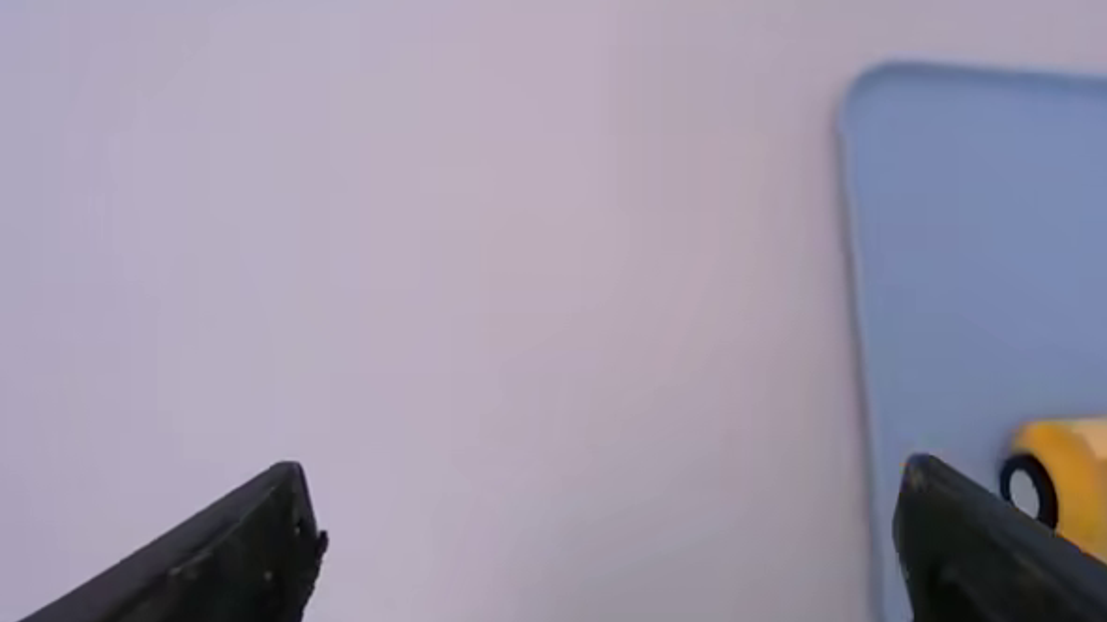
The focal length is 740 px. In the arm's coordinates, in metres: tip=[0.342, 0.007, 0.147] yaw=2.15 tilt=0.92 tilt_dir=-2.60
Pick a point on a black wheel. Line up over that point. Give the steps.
Black wheel: at (1029, 486)
Where the gripper would land: (586, 566)
Offset right in the picture ~ 0.158 m
Offset up in the picture ~ 0.024 m
Picture right, in the arm's axes = (cos(yaw), sin(yaw)) = (cos(2.15), sin(2.15)) = (-0.547, 0.837)
Picture up, in the arm's axes = (-sin(yaw), cos(yaw)) = (-0.837, -0.547)
Move = offset right * picture right + offset up * picture up = 0.158 * (-0.547, 0.837) + 0.024 * (-0.837, -0.547) = (-0.107, 0.119) m
Target = tip + move = (0.342, 0.007) + (-0.107, 0.119) = (0.235, 0.126) m
Length of the move = sqrt((-0.107)**2 + 0.119**2) = 0.160 m
Lined up before moving (within 0.02 m)? 0.160 >= 0.02, so no
